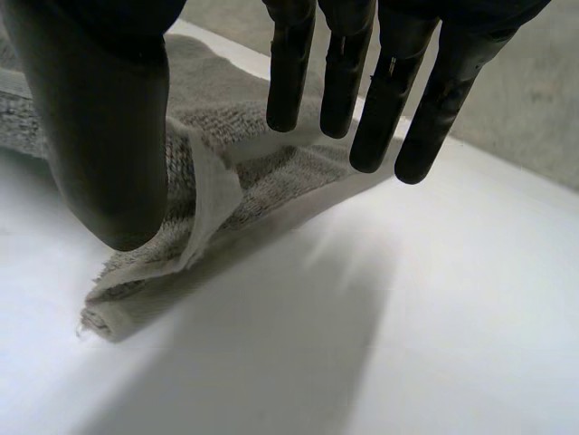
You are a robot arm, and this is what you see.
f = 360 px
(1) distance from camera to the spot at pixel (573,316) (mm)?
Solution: 246 millimeters, roughly.
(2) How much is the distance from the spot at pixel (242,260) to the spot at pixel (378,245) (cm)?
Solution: approx 10.0 centimeters
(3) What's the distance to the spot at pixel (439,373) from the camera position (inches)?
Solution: Its depth is about 6.7 inches.
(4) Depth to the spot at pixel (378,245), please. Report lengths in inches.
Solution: I'd say 9.5 inches.
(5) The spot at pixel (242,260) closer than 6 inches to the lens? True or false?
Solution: False
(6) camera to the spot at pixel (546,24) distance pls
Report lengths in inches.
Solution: Roughly 20.3 inches from the viewpoint.
